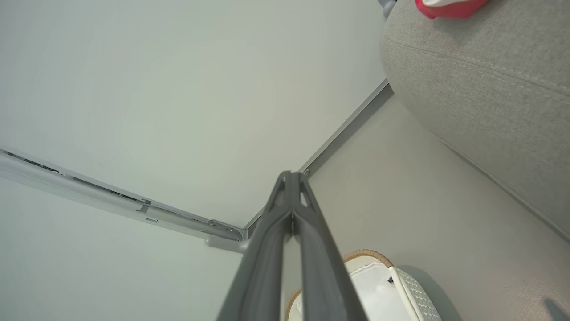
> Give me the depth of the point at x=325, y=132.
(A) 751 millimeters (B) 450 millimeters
A
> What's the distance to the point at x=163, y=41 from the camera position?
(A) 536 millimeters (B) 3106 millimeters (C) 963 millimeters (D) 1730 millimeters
A
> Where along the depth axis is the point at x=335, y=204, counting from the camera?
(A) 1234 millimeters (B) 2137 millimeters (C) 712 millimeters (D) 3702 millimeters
C
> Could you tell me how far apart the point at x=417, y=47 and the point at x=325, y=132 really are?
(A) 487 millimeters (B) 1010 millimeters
A
